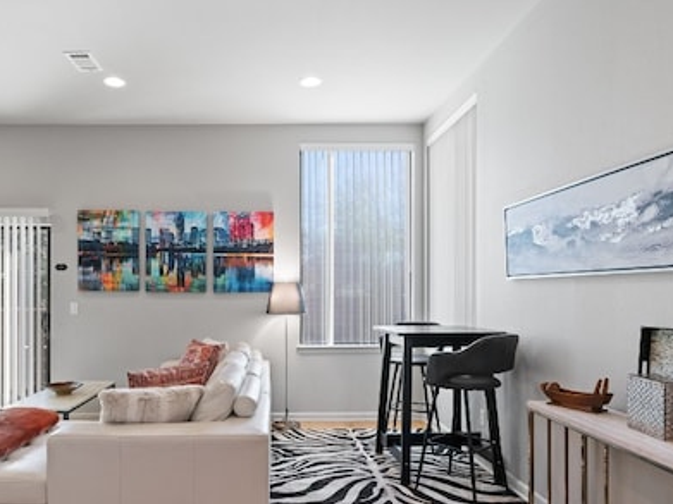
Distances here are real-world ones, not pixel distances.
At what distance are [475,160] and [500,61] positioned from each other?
753 millimetres

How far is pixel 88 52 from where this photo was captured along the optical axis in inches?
144

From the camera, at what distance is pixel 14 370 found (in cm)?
483

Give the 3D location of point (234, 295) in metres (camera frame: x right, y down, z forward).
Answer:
(-1.01, 0.43, 5.24)

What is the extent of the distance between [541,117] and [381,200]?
7.86 feet

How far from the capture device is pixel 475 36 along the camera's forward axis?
3.80m

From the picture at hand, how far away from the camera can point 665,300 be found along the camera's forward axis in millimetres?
2296

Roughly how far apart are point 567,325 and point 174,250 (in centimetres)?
356

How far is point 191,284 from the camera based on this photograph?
5163 millimetres

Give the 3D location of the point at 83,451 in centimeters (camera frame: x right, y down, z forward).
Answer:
(-113, 89, 225)

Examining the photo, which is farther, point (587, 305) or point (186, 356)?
point (186, 356)

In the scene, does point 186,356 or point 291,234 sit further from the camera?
point 291,234

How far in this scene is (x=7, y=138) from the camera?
5083 mm

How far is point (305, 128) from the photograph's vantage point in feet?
18.0

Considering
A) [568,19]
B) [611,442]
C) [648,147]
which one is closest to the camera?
[611,442]

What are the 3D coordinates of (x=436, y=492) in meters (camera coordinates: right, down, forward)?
(0.61, 1.50, 3.36)

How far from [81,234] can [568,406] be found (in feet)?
14.6

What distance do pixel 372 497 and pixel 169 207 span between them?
3.36 metres

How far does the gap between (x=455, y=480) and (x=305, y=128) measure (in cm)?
350

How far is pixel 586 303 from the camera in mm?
2820

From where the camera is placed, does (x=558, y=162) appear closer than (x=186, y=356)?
Yes

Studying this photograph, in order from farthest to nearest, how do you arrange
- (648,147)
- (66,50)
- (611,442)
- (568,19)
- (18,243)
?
(18,243) → (66,50) → (568,19) → (648,147) → (611,442)

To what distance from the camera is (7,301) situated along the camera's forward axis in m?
4.87
